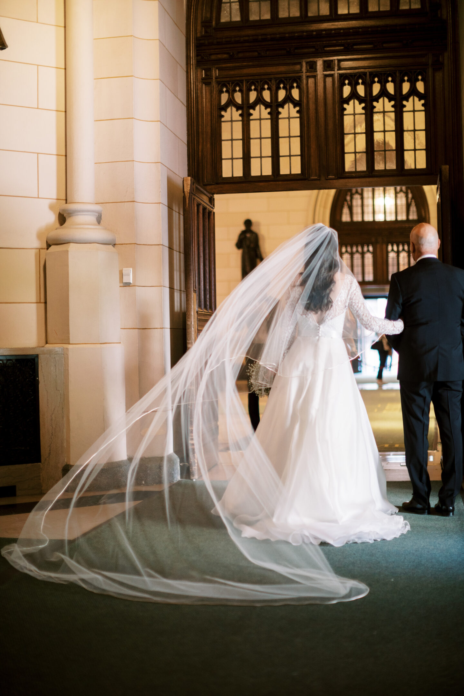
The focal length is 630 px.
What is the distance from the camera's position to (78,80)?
5.04m

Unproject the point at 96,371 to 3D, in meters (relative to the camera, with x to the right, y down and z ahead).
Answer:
(-1.05, 0.18, 4.87)

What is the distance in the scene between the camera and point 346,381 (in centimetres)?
376

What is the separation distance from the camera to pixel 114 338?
5031mm

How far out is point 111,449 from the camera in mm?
3520

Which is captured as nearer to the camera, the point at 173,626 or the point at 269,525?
the point at 173,626

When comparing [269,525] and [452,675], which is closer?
[452,675]

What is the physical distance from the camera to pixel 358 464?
144 inches

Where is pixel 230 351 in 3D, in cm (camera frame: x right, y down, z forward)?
(-1, 2, 363)

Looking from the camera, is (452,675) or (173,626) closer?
(452,675)

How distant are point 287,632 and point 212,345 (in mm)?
1731

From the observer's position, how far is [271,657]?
2123mm

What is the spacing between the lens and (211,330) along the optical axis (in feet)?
12.1

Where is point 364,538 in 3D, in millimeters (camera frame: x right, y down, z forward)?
(718, 1030, 3395)

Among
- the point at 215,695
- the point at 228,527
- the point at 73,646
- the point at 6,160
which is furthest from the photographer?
the point at 6,160

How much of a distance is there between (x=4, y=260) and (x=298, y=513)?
10.2ft

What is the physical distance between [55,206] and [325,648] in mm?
4090

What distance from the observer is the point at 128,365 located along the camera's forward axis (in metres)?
5.17

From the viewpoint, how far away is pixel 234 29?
6070 millimetres

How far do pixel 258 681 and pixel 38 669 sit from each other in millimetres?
744

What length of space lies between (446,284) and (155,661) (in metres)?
2.85

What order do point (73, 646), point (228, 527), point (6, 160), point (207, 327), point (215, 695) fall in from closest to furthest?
point (215, 695) < point (73, 646) < point (228, 527) < point (207, 327) < point (6, 160)

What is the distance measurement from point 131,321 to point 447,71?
12.2ft
